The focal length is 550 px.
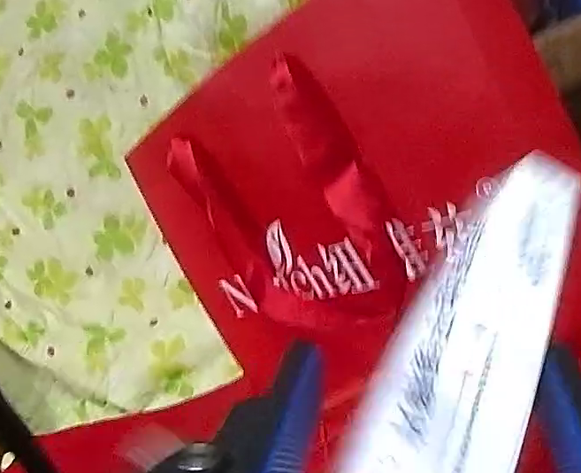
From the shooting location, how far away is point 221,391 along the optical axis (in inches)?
34.67

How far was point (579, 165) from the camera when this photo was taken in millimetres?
254

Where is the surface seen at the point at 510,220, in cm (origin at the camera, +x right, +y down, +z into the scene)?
(4.8, -0.3, 11.1)

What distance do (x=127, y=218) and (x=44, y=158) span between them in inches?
10.29

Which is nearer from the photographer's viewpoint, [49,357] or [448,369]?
[448,369]

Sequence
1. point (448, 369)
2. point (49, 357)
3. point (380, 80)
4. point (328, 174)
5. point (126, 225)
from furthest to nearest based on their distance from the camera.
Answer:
point (126, 225) > point (49, 357) > point (328, 174) > point (380, 80) > point (448, 369)

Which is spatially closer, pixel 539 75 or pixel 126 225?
pixel 539 75

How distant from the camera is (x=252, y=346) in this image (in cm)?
48.2

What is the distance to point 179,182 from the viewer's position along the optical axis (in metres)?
0.401

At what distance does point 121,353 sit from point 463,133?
97.9cm

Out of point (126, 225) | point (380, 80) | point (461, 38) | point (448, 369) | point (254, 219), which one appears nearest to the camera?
point (448, 369)

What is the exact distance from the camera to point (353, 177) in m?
0.304

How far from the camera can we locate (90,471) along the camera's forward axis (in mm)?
807

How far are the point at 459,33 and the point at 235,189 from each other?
205mm

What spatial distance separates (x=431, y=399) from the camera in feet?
0.333

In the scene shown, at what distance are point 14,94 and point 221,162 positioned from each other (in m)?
1.066

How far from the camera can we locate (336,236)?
34.6 centimetres

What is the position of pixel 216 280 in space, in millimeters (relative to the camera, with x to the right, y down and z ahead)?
(-66, 38, 472)

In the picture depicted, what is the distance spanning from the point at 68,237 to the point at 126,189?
18.6 cm

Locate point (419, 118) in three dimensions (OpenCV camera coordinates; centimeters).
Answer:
(6.4, -6.0, 26.5)

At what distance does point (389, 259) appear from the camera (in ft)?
1.074

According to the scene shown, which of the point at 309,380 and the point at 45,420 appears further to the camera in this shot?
the point at 45,420

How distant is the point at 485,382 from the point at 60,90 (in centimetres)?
127.2
